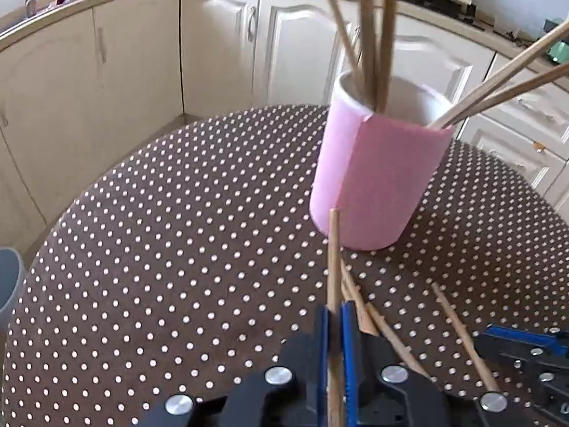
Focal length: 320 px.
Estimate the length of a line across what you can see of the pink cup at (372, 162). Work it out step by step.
True size: about 6.9 cm
Edge pixels: (320, 151), (431, 175)
Apparent size = sqrt((431 - 320)^2 + (175 - 151)^2) = 114 px
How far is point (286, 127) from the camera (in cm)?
29.9
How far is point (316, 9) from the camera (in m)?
0.826
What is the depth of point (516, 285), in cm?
22.0
